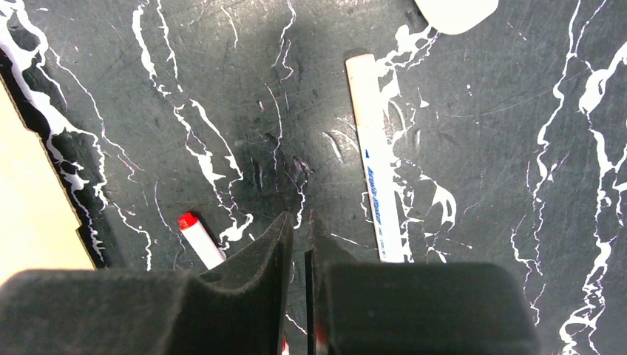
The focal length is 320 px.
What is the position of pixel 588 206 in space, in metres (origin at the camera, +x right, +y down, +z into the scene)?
(0.160, 0.015, 0.184)

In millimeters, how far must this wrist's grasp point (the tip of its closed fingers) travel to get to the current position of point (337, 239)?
41

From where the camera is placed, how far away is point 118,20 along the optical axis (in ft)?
0.428

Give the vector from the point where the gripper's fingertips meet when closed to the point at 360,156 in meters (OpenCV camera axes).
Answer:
(0.031, -0.030, 0.013)

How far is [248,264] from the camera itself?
84mm

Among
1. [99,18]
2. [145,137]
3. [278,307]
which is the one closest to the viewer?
[278,307]

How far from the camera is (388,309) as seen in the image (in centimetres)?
3.1

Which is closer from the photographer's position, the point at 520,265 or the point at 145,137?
the point at 145,137

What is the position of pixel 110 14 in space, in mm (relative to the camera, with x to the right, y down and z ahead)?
(-83, -68, 129)

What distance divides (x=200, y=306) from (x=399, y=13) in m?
0.139

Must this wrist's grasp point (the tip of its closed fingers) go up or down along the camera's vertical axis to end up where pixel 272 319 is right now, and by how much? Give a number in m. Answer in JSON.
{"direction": "down", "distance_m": 0.022}

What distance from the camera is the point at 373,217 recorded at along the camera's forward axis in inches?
6.96

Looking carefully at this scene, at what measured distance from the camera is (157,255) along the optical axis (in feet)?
0.580

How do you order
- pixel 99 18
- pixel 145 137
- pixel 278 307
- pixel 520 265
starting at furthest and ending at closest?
pixel 520 265, pixel 145 137, pixel 99 18, pixel 278 307

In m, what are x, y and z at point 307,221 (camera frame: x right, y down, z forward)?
(-0.004, 0.022, 0.175)

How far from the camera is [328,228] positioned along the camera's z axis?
0.178m

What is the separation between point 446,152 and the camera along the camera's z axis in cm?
16.4

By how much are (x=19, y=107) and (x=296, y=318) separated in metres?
0.180

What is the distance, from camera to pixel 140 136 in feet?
0.492

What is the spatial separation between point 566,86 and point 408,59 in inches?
3.20

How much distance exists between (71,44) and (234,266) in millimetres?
124

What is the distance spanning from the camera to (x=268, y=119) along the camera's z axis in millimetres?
151

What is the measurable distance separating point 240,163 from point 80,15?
0.088 meters

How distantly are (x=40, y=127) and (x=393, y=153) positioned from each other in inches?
6.56

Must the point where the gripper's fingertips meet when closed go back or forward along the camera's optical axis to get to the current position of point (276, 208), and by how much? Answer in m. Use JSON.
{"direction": "forward", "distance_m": 0.021}

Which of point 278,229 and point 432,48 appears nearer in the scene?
point 278,229
